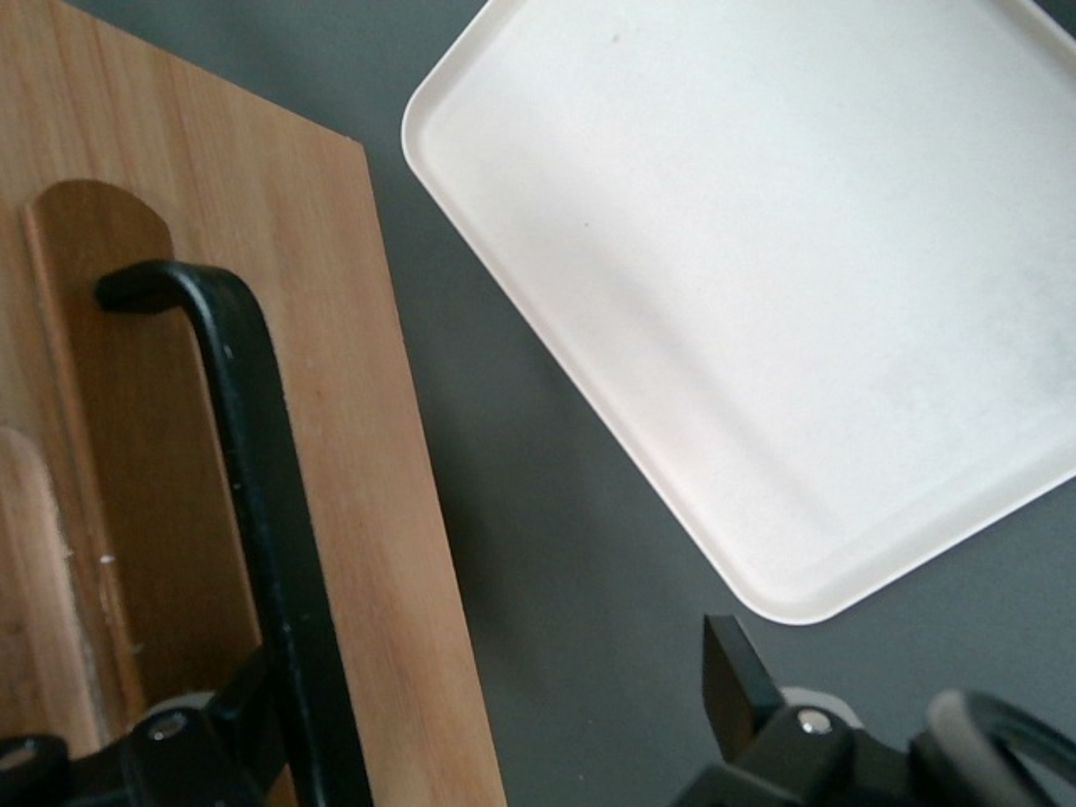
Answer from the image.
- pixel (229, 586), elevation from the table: 259mm
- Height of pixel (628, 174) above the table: 0mm
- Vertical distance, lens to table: 361mm
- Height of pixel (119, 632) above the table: 284mm
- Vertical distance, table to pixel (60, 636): 291mm
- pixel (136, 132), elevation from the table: 248mm
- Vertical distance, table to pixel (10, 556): 293mm
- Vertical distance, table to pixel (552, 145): 0mm
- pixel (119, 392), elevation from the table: 272mm
